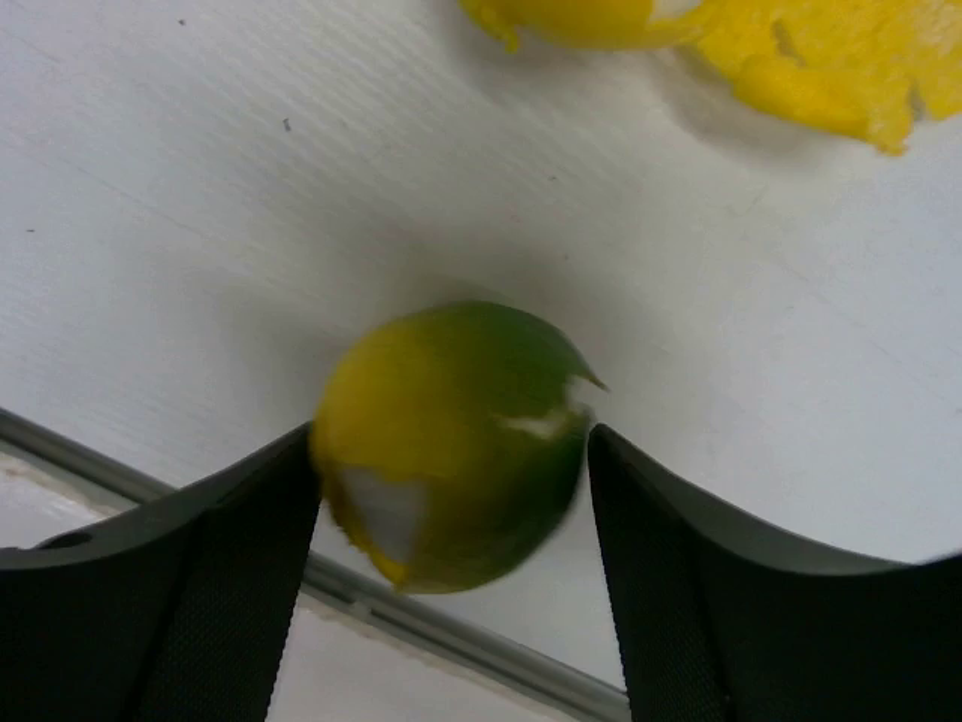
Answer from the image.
**Before the grasp: does the yellow-green oval fruit fit within a 10 centimeters grip aperture? (yes/no)**
yes

